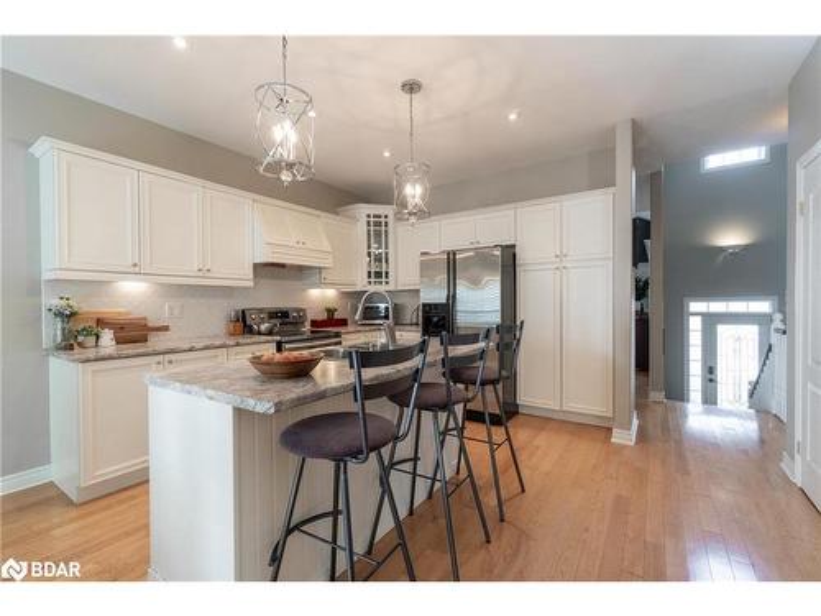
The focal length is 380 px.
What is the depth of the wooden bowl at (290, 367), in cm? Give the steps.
Endpoints: (248, 360), (322, 359)
True span ≈ 29.0 cm
Span in the image = sqrt((322 - 248)^2 + (360 - 359)^2) = 74 px
Depth = focal length * true span / span in the image = 380 * 29.0 / 74 = 148.9 cm
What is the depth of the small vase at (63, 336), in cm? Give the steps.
Endpoints: (63, 321), (64, 350)
True span ≈ 20.6 cm
Span in the image = sqrt((64 - 63)^2 + (350 - 321)^2) = 29 px
Depth = focal length * true span / span in the image = 380 * 20.6 / 29 = 269.9 cm
